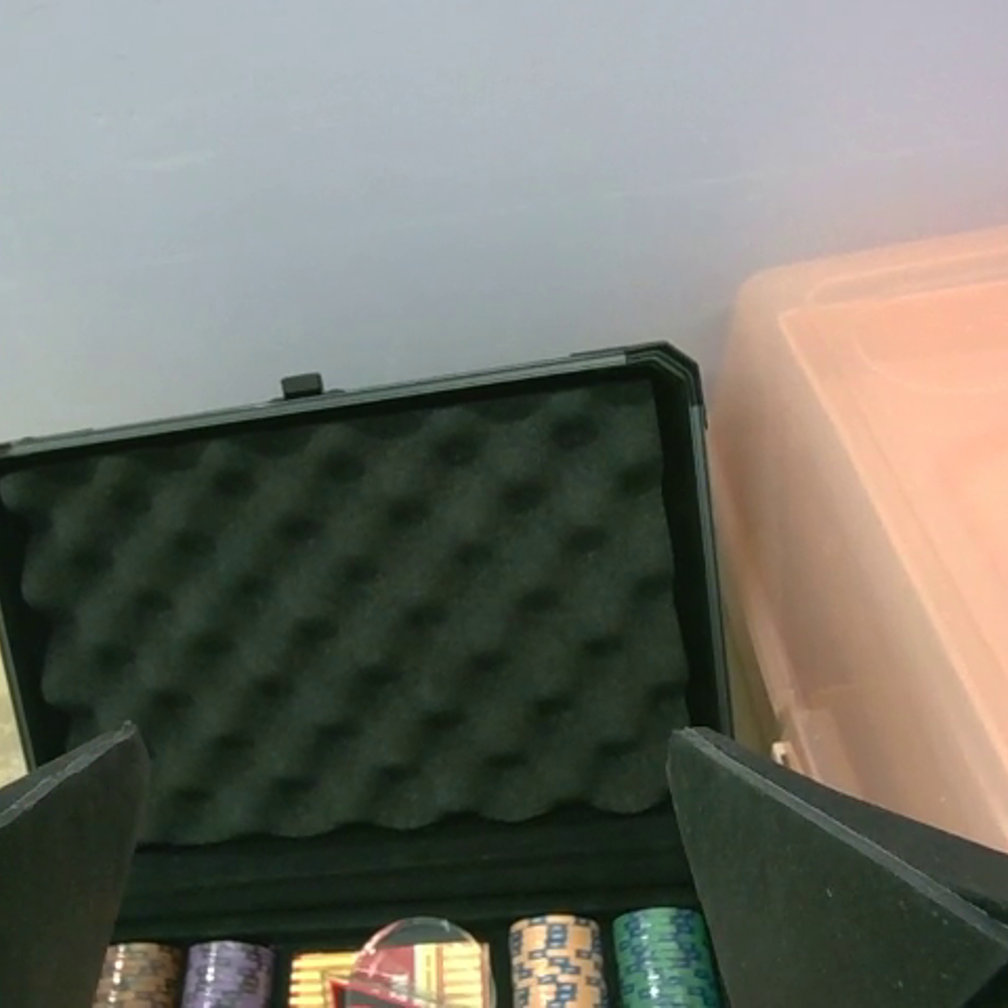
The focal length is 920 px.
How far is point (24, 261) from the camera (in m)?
0.440
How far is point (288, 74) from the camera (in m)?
0.370
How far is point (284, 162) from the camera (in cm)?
39.6
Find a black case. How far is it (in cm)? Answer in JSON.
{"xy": [370, 586], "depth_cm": 40.5}
